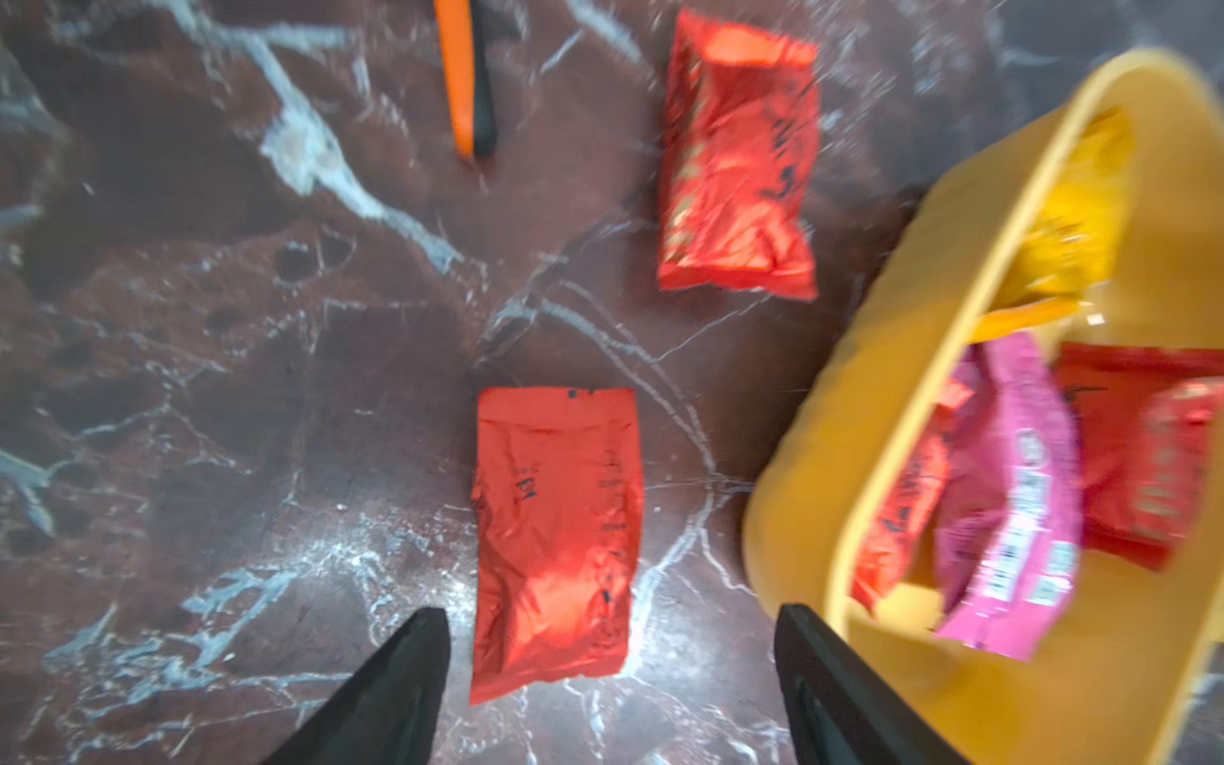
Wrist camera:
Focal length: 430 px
A card covers exactly one half of the image, right or left. Which half must it be if the pink tea bag seen at (x=1009, y=521) is showing?
A) right
B) left
B

Would a person facing the camera need to reach to their left to get the pink tea bag seen at (x=1009, y=521)?
A) no
B) yes
B

